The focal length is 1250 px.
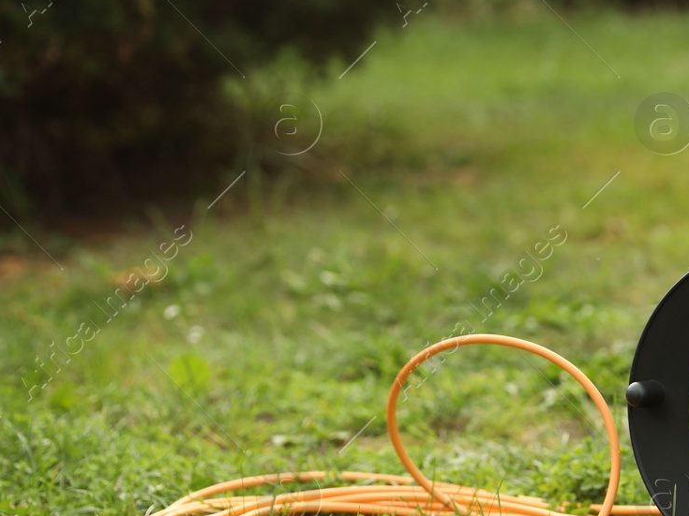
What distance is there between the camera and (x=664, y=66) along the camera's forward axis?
10.0 m

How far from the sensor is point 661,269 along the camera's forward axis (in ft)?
16.1

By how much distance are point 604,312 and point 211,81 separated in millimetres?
2868

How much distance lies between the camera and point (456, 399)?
3.61 meters

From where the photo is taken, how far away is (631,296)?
4.59m

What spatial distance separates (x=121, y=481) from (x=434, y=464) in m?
0.78

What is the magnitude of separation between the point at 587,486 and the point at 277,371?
1322 mm

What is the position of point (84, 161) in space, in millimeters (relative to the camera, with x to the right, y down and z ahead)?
(-1290, -480, 6448)

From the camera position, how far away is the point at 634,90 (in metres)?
8.98

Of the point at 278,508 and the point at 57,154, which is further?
the point at 57,154

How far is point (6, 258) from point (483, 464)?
303 centimetres

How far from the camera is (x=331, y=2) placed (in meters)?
6.40

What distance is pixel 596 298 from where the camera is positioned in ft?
14.9

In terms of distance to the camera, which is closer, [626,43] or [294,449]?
[294,449]

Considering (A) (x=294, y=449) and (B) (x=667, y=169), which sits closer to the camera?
(A) (x=294, y=449)

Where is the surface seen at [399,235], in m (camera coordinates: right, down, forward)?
(0.25, -0.10, 5.50)

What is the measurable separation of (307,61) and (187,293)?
235cm

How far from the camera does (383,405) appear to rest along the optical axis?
11.9 ft

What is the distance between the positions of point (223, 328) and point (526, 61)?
22.7ft

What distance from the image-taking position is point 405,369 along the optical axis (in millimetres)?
2704

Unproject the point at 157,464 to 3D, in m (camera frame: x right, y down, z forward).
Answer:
(-0.48, 0.53, 3.25)

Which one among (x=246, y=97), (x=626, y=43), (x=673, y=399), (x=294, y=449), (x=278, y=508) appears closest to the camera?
(x=673, y=399)

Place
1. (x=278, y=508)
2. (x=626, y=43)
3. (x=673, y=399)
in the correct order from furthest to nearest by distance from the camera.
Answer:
(x=626, y=43), (x=278, y=508), (x=673, y=399)
